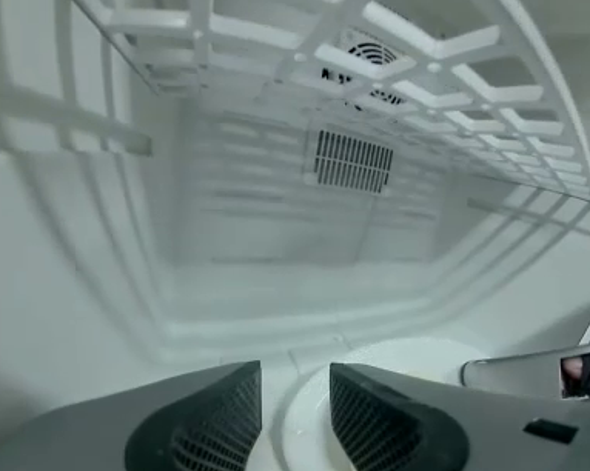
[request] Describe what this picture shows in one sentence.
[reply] A two-fingered gripper reaches into a white, fridge-like compartment with a lattice shelf overhead, a slotted vent on the back wall and a round white object below.
[request] What's the depth to the vent seen at (347,159), in cm? Digits only.
[reply] 21
[request] please estimate depth for the white fridge floor seen at (268,331)
Give it in cm. Digits only.
[reply] 22
[request] Which sits in front relative to the camera, the spot at pixel (402,347) or the spot at pixel (190,65)?
[reply] spot at pixel (190,65)
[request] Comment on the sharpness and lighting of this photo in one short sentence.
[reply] The image is somewhat soft, with bright, pale lighting and striped shadows on the walls.
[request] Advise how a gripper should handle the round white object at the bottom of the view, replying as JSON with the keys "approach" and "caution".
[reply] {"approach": "Grip it gently by its rim and keep it level while moving it.", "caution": "Avoid striking the surrounding walls or tilting it."}
